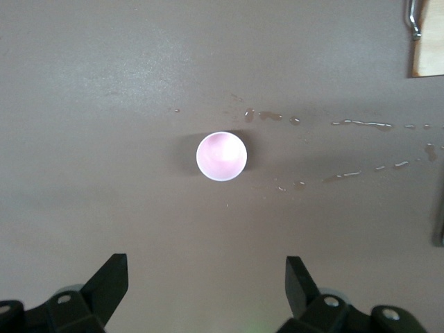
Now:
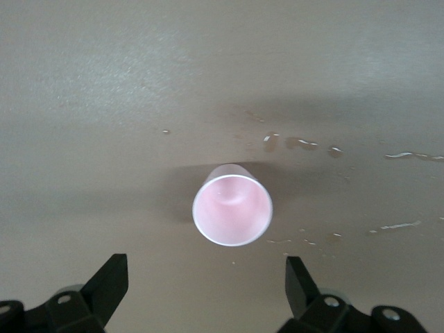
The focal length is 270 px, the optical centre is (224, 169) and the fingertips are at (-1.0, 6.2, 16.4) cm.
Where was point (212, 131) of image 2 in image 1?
[208, 109]
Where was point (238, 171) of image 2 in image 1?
[225, 132]
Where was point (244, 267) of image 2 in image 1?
[234, 207]
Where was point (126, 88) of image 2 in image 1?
[149, 81]
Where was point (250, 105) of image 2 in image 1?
[235, 90]
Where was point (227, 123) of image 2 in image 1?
[218, 103]
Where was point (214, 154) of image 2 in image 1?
[210, 125]
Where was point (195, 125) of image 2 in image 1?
[196, 105]
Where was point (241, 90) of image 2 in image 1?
[228, 80]
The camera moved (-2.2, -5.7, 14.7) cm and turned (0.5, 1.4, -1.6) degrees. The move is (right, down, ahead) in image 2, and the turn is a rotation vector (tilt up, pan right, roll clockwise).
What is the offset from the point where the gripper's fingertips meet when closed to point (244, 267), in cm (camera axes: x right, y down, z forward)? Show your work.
In image 1: (234, 207)
Lens distortion: small
Corrected for the turn = (234, 207) rotated by (-0.5, -1.4, 1.6) degrees = (226, 210)
Parallax in y = 210 - 267 = -57 px
Pixels from centre = 210 - 169 = 41 px
Depth = (focal length × move down - pixels from centre × move ahead) / parallax = (270 × (-5.7) - 41 × 14.7) / (-57) = (-1539 - 602.7) / (-57) = -2141.7 / (-57) = 37.6 cm
Right of the camera = (x - centre x) × depth / focal length = (244 - 224) × 37.6 / 270 = 2.8 cm
Down from the camera = (y - centre y) × depth / focal length = (267 - 169) × 37.6 / 270 = 13.6 cm
Offset = (right, down, depth) - fingertips = (2.8, 13.6, 37.6) - (-1.0, 6.2, 16.4) = (3.8, 7.4, 21.2) cm
If I closed now, would that point be between the fingertips? no
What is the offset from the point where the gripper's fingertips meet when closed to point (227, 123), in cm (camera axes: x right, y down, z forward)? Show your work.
In image 1: (218, 103)
Lens distortion: small
Corrected for the turn = (218, 103) rotated by (-0.5, -1.4, 1.6) degrees = (213, 105)
Parallax in y = 105 - 123 = -18 px
Pixels from centre = 105 - 169 = -64 px
Depth = (focal length × move down - pixels from centre × move ahead) / parallax = (270 × (-5.7) - (-64) × 14.7) / (-18) = (-1539 - (-940.8)) / (-18) = -598.2 / (-18) = 33.2 cm
Right of the camera = (x - centre x) × depth / focal length = (227 - 224) × 33.2 / 270 = 0.4 cm
Down from the camera = (y - centre y) × depth / focal length = (123 - 169) × 33.2 / 270 = -5.7 cm
Offset = (right, down, depth) - fingertips = (0.4, -5.7, 33.2) - (-1.0, 6.2, 16.4) = (1.4, -11.9, 16.8) cm
If I closed now, would that point be between the fingertips? no
